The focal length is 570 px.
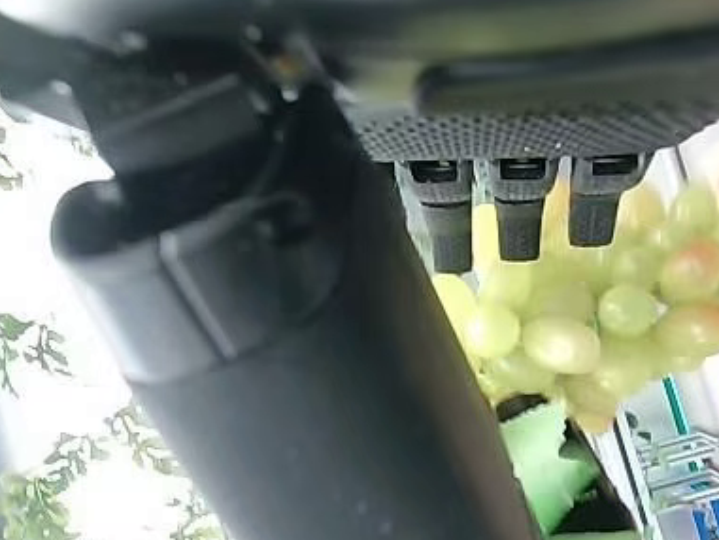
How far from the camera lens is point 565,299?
168mm

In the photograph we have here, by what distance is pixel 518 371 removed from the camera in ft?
0.551

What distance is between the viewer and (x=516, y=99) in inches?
2.17

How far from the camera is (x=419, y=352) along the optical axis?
61 mm

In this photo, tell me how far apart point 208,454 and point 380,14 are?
0.043 metres

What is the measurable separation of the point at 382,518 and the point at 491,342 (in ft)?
0.380

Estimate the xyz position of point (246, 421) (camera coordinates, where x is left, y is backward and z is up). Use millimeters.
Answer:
(11, -58, -15)

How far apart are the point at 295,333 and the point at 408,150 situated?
43 millimetres

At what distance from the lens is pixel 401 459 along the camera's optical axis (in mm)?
60

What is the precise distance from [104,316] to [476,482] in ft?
0.141

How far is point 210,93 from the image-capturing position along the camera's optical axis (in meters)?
0.054

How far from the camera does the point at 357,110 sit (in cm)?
6.3

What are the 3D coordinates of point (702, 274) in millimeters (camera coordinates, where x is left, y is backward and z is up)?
(-104, -165, 0)

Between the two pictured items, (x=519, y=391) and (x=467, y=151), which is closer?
(x=467, y=151)

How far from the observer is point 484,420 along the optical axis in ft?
0.230

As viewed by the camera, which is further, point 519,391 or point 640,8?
point 519,391

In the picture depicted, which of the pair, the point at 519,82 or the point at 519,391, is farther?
the point at 519,391
